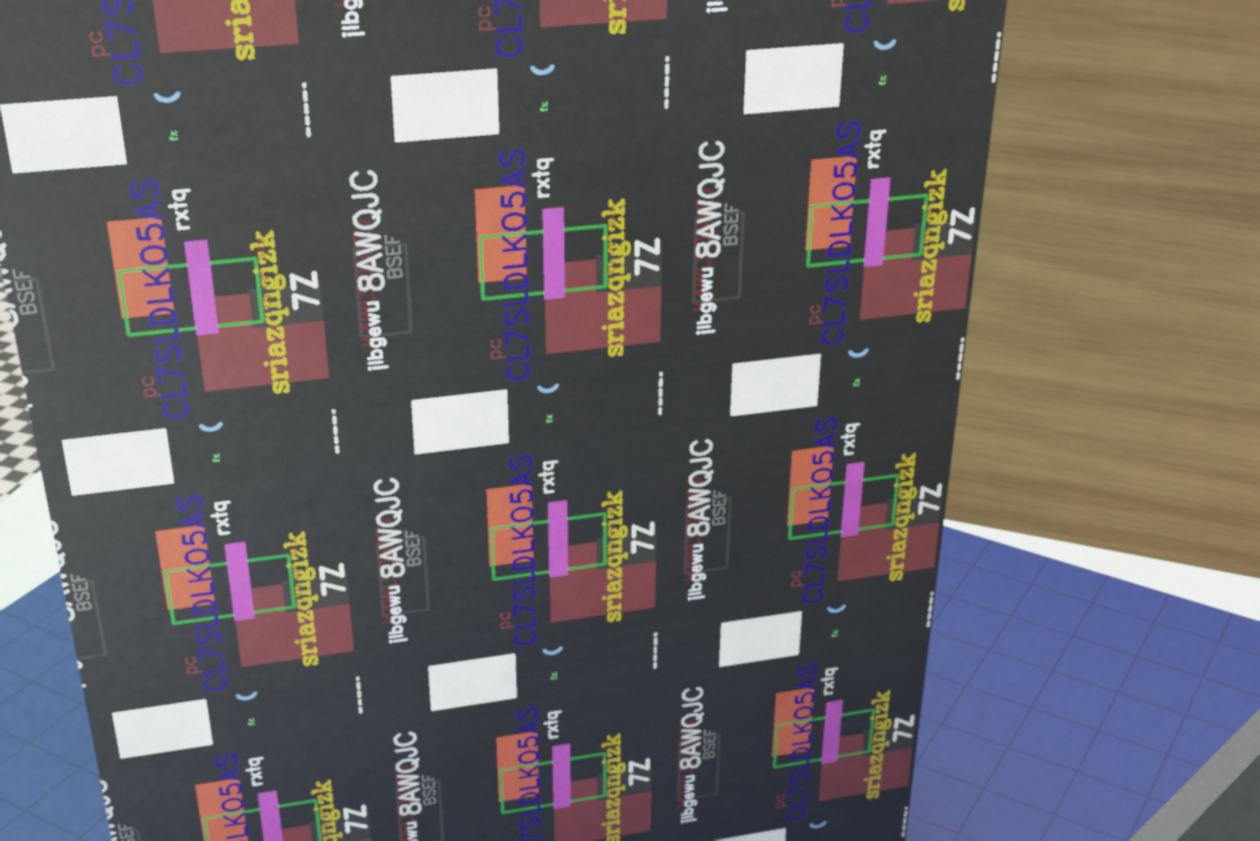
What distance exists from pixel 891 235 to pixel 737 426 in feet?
0.176

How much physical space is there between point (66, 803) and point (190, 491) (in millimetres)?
189

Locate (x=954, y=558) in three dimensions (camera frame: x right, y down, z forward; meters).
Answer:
(0.116, 0.049, 0.611)

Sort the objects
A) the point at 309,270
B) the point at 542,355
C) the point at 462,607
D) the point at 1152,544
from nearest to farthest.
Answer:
the point at 309,270 < the point at 542,355 < the point at 462,607 < the point at 1152,544

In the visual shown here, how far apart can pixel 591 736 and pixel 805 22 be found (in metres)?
0.178

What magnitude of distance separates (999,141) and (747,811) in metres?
0.478

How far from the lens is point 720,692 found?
41.8 centimetres

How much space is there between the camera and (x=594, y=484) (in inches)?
14.90

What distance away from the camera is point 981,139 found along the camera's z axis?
0.360m

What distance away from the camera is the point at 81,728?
20.79 inches

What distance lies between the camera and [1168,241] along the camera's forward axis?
0.825 m

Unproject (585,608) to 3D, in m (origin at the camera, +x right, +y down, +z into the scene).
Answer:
(-0.010, 0.043, 0.395)

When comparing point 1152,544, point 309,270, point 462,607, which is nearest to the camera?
point 309,270

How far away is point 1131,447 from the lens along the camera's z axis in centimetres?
88.3

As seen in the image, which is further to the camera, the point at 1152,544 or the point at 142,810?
the point at 1152,544

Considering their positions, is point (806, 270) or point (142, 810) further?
point (142, 810)

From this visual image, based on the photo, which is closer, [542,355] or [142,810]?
[542,355]

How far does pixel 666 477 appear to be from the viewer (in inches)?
15.06

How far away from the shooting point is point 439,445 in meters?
0.364

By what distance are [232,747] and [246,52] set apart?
16.2 centimetres

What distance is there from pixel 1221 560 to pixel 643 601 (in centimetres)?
58.6

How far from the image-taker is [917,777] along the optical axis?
512 mm

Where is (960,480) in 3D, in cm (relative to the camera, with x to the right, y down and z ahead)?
(17.8, 3.2, 92.6)
